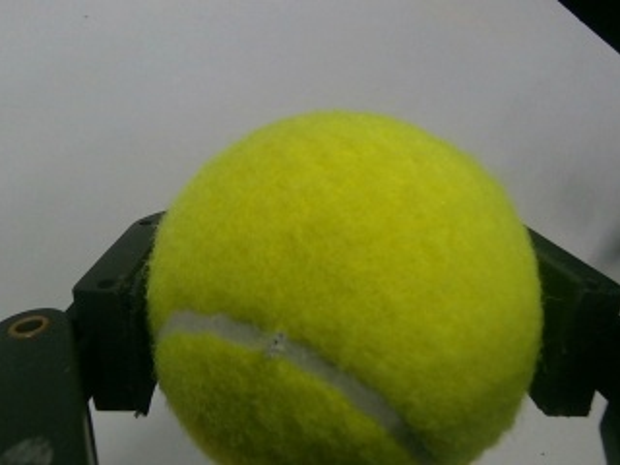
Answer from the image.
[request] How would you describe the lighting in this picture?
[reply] Rather dim and soft
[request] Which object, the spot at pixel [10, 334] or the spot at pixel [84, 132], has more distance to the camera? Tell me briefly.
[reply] The spot at pixel [84, 132] is the more distant one.
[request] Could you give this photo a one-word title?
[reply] Grip
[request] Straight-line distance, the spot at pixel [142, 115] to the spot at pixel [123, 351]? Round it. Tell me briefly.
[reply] The distance is about 17cm.
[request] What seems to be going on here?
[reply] A gripper appears to be holding a tennis ball between its two dark jaws.
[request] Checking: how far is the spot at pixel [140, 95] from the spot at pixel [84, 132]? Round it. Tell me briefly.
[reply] Just about 4cm.
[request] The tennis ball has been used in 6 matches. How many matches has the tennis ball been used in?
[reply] 6 matches
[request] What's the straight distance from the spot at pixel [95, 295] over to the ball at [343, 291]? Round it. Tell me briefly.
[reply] approx 4cm
